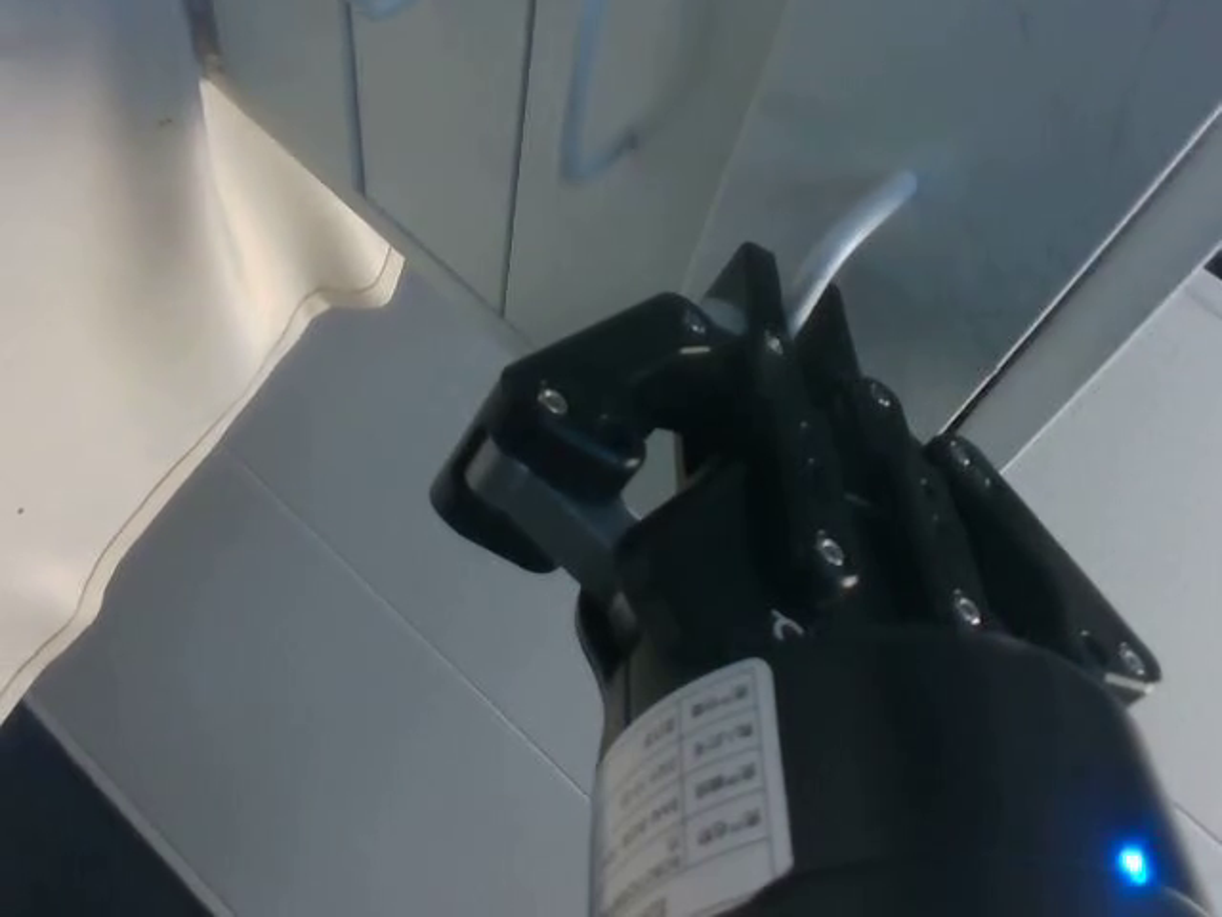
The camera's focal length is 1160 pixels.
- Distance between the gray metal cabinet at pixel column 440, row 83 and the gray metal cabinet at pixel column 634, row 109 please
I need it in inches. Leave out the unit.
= 3.5
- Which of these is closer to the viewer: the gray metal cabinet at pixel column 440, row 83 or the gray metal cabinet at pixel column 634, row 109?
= gray metal cabinet at pixel column 634, row 109
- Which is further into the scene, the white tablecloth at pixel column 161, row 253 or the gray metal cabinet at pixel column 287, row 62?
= white tablecloth
